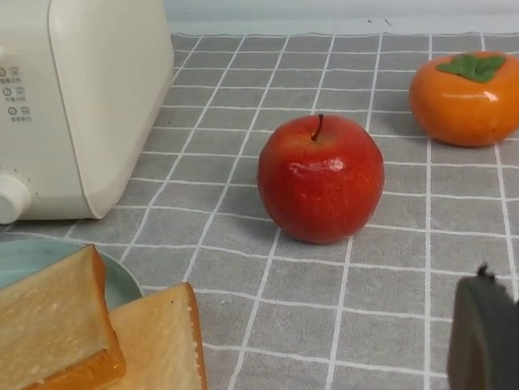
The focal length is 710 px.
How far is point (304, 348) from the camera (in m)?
0.39
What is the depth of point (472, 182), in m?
0.50
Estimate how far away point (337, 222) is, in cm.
43.1
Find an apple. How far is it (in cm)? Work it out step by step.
Location: (320, 164)
Endpoints: (320, 114), (320, 244)
Span in pixels = 244 - 114 = 130 px
Real span ≈ 8.2 cm
Distance from the camera = focal length * real span / span in pixels = 710 * 8.2 / 130 = 44.8 cm
